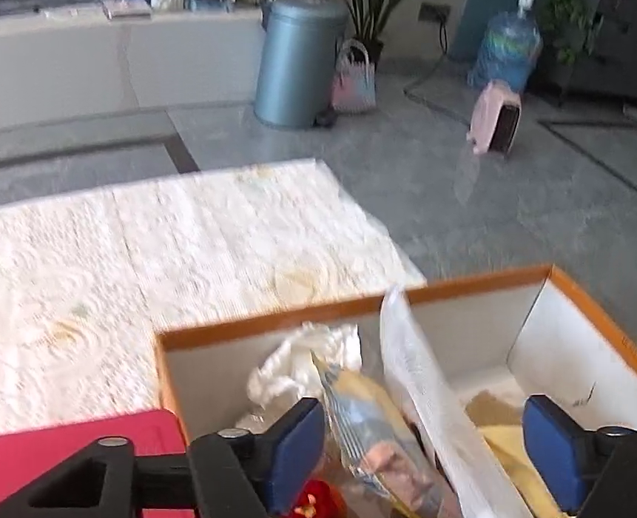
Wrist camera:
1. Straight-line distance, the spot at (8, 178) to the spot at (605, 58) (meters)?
2.69 m
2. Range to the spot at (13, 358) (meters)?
0.37 m
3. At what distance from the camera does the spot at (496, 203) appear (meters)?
1.59 m
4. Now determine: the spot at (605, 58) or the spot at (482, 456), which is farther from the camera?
the spot at (605, 58)
